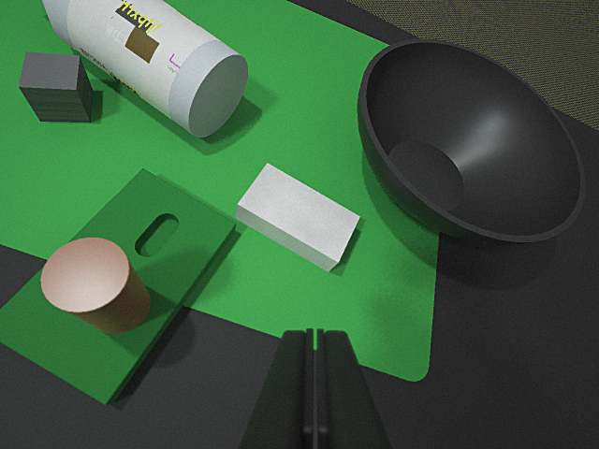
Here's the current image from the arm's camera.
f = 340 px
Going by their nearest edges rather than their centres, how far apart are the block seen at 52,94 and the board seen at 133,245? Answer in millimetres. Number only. 55
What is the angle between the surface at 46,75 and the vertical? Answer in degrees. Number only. 90
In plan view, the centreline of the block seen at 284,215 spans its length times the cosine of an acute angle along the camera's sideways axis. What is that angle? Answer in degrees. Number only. 27
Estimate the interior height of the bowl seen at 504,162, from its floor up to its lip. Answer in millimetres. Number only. 57
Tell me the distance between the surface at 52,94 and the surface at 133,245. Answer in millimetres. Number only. 103
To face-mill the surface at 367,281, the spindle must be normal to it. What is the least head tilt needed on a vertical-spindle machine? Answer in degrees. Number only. 0
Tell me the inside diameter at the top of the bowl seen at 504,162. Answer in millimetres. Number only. 153
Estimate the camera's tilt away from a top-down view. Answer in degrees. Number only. 29
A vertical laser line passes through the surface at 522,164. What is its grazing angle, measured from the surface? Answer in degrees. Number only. 38
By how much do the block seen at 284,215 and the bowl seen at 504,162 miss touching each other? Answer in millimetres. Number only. 23
